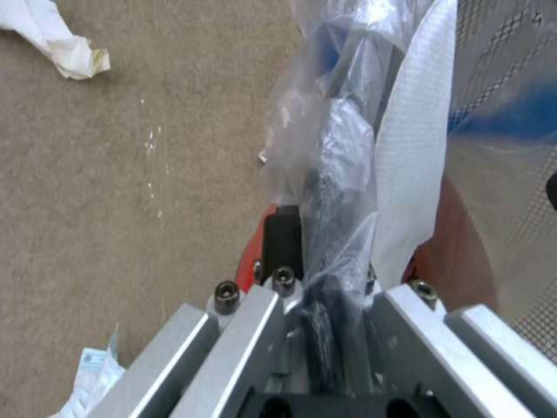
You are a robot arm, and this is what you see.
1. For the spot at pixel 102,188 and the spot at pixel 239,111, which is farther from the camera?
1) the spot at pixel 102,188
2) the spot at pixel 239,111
2
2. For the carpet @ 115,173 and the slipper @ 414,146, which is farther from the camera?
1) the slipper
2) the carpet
2
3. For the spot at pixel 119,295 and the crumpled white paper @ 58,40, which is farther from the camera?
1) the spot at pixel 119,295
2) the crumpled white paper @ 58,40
2
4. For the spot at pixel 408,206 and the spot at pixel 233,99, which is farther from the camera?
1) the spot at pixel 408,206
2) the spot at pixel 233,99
2
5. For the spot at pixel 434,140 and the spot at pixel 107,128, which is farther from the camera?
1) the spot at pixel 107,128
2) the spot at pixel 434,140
1
